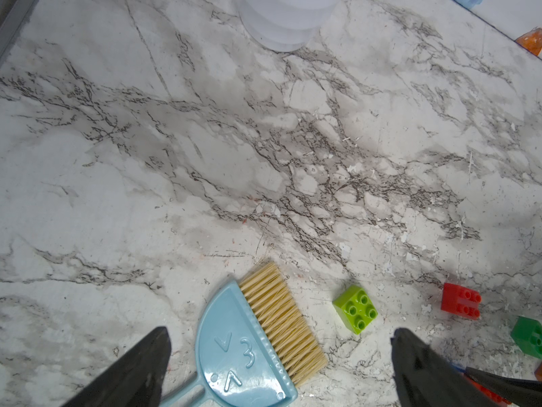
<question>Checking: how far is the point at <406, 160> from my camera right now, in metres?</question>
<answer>About 0.287 m.</answer>
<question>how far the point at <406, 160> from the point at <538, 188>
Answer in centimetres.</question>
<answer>About 24.2 cm.</answer>
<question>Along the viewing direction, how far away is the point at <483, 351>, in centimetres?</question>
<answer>About 27.4 cm.</answer>
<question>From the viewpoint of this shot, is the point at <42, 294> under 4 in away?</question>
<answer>No.</answer>
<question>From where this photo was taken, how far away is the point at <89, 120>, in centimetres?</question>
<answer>About 21.8 cm.</answer>
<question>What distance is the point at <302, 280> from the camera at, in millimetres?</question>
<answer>About 239 mm.</answer>
